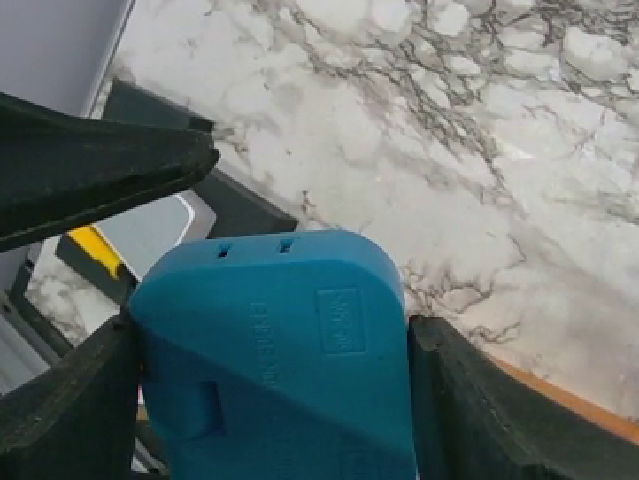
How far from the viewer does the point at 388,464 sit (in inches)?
5.60

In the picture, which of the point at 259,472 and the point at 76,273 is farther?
the point at 76,273

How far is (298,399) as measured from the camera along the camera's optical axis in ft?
0.453

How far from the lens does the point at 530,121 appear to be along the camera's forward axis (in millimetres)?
393

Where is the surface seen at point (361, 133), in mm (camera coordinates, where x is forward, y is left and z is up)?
(456, -28, 69)

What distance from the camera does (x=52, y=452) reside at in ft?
0.278

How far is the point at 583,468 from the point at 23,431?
6.6cm

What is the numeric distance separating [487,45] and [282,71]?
0.501ft

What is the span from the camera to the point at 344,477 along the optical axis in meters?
0.144

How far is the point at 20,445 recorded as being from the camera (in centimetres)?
8.2

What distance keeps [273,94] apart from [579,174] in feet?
0.739

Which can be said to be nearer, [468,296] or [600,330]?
[600,330]

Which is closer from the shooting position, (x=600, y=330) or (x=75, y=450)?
(x=75, y=450)

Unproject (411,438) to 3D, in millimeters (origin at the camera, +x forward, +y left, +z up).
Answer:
(139, -18, -40)

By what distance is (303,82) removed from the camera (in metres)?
0.486

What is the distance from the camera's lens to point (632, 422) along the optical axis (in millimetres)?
350

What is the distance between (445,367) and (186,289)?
0.052m
